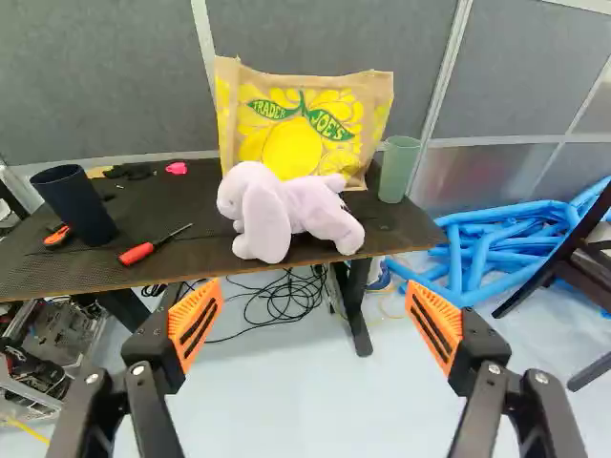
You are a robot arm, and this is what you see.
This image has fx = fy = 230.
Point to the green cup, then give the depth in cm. <398, 168>, 60.0 cm
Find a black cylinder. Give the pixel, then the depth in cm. <74, 203>, 45.8 cm
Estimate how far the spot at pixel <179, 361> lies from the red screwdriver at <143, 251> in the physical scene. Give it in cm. About 48.1 cm apart.
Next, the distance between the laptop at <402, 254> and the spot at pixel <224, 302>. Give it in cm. I can't spot any laptop.
